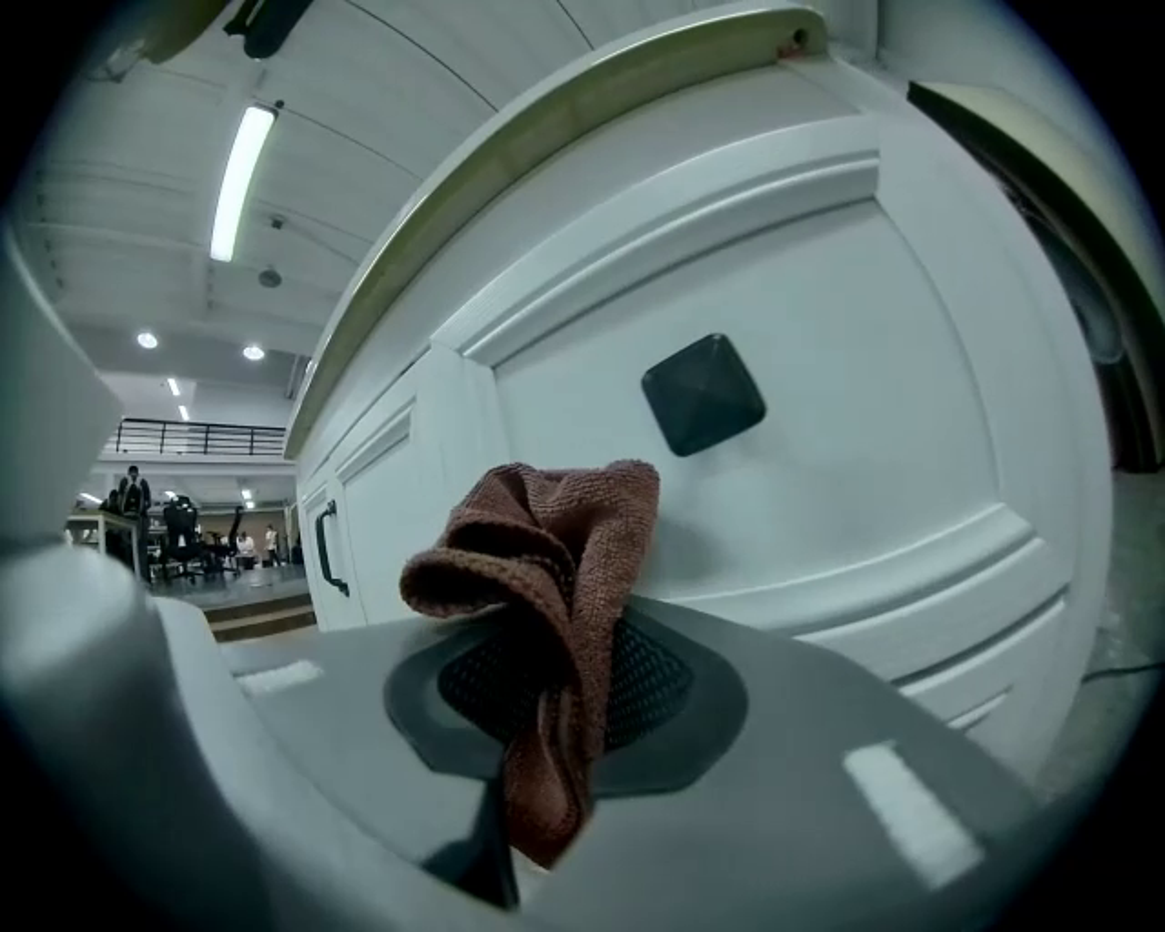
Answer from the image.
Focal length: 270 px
Prompt: Could you tell me the width of the knob in m?
Response: 0.031 m

Prompt: what is distance of the knob to the camera
Measure in m.
Response: 0.077 m

Prompt: What's the camera's distance to the cloth in m?
Response: 0.073 m

